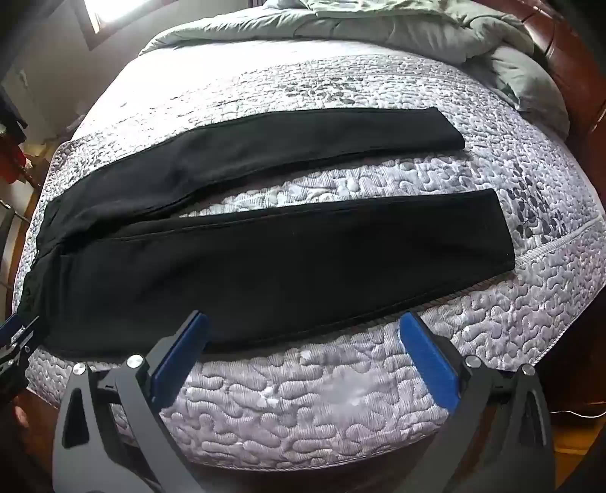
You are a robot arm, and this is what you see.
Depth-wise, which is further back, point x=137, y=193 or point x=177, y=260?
point x=137, y=193

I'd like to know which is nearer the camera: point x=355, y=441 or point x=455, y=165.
point x=355, y=441

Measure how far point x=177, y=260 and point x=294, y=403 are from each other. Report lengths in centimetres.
approx. 19.3cm

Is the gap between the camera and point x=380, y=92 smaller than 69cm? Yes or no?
yes

